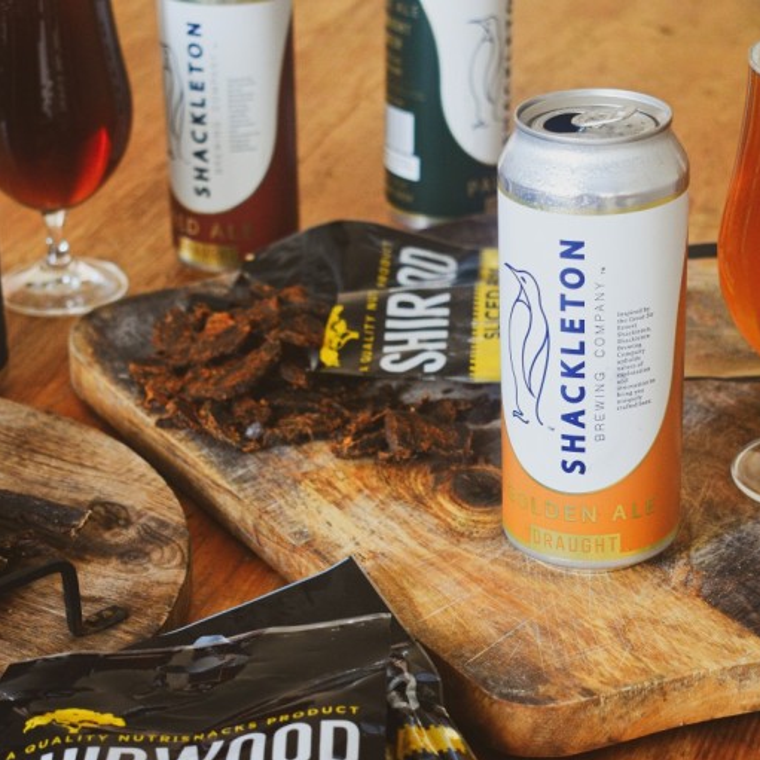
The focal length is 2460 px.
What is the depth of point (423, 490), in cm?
95.2
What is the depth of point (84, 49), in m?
1.06
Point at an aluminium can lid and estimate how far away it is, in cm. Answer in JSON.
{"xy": [594, 116], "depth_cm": 83.2}
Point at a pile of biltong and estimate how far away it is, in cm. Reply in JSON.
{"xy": [281, 382], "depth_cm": 102.3}
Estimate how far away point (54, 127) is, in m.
1.07
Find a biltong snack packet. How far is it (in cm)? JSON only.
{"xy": [394, 301], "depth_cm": 106.0}
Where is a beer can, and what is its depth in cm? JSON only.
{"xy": [592, 326], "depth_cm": 84.0}
